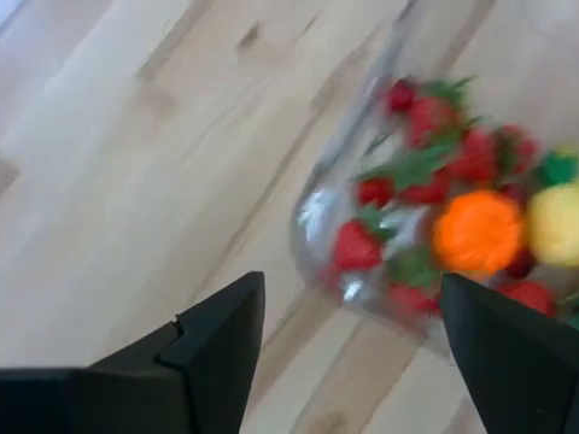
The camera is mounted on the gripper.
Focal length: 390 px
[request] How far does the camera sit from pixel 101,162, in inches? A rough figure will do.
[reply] Its depth is about 11 inches.
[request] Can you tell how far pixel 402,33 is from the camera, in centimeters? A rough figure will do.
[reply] 27 centimeters or so.
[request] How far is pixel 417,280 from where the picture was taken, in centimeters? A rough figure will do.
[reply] Close to 23 centimeters.
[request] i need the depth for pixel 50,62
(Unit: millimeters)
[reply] 276 millimeters from the camera.
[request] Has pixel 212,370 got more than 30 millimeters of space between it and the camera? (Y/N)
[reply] Y.
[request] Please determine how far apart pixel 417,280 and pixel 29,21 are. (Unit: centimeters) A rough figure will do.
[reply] About 31 centimeters apart.
